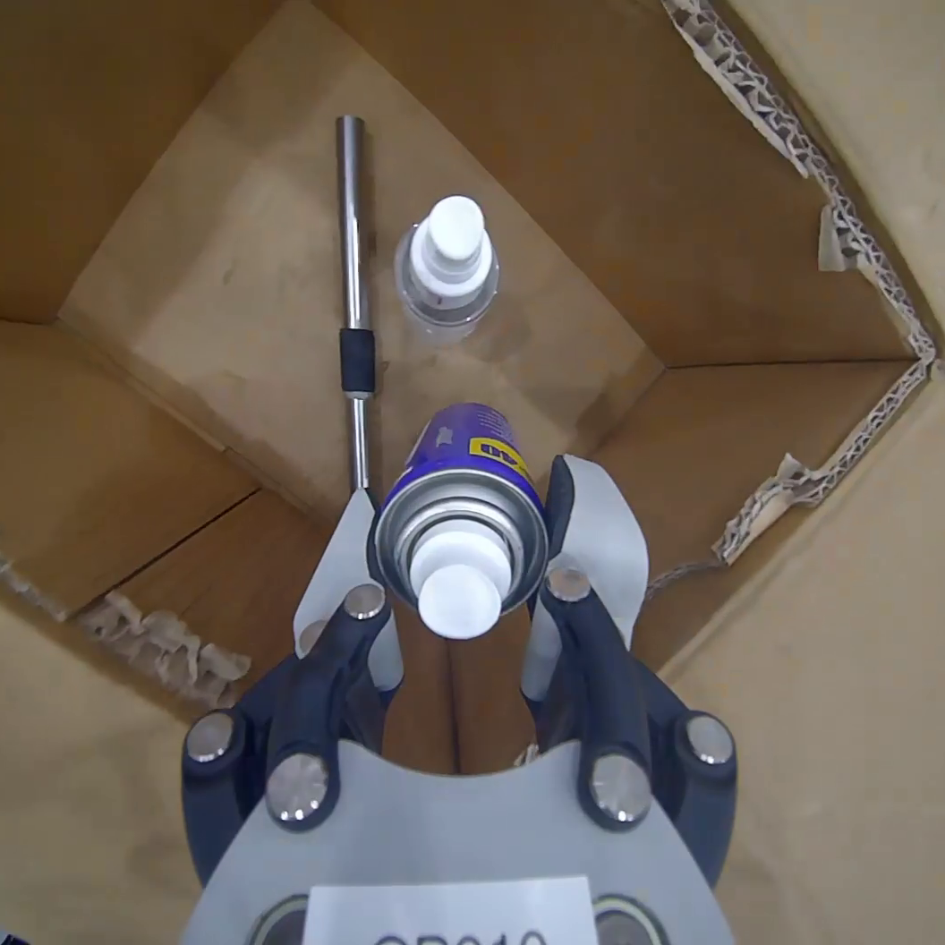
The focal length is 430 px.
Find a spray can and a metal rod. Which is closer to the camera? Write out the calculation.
Spray can: at (458, 532), depth ≈ 8.6 cm
Metal rod: at (351, 129), depth ≈ 20.4 cm
Comparison: 8.6 < 20.4
Answer: spray can
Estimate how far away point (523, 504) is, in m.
0.094
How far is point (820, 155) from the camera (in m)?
0.103
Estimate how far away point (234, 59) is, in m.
0.195
